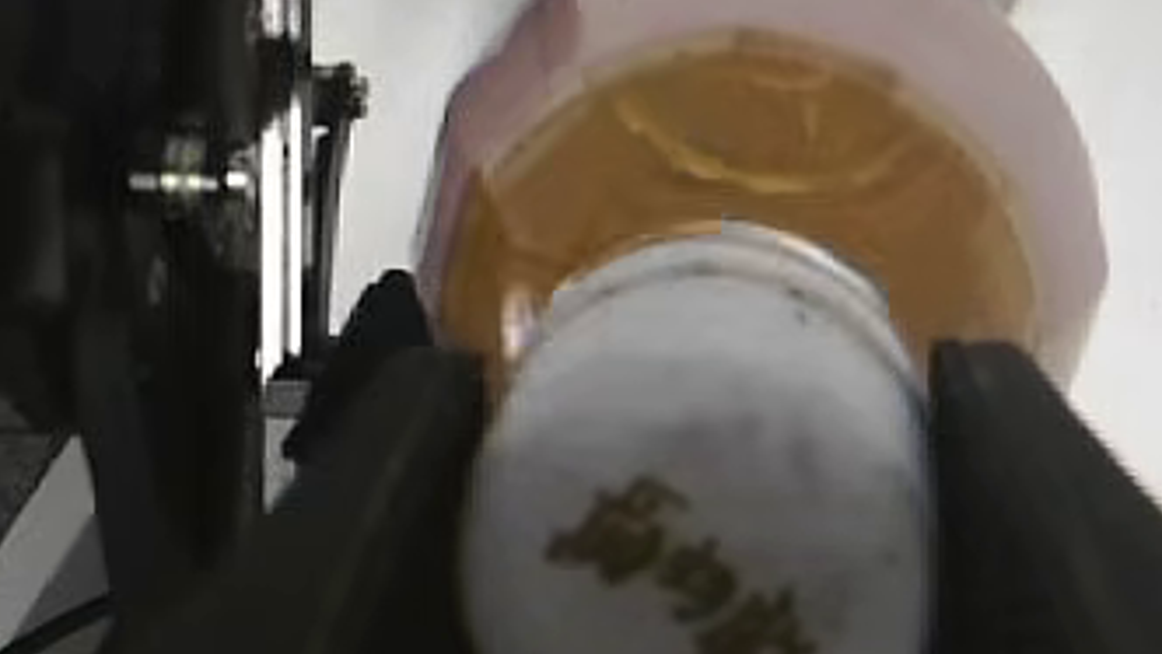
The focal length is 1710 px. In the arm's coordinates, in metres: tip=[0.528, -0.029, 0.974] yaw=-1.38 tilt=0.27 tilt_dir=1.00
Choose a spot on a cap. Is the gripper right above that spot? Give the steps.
Cap: at (694, 557)
Spot straight below the gripper: (712, 474)
Gap right in the picture ≈ 0.003 m
Gap up in the picture ≈ 0.004 m
Picture right, in the arm's axes = (cos(yaw), sin(yaw)) = (cos(-1.38), sin(-1.38)) = (0.190, -0.982)
Picture up, in the arm's axes = (-sin(yaw), cos(yaw)) = (0.982, 0.190)
Move = gap right × picture right + gap up × picture up = 0.003 × (0.190, -0.982) + 0.004 × (0.982, 0.190) = (0.004, -0.002) m
Goal = tip + move = (0.528, -0.029) + (0.004, -0.002) = (0.532, -0.031) m
Distance to move = √(0.004² + (-0.002)²) = 0.004 m
Lined up (within 0.02 m)? 0.004 < 0.02, so yes
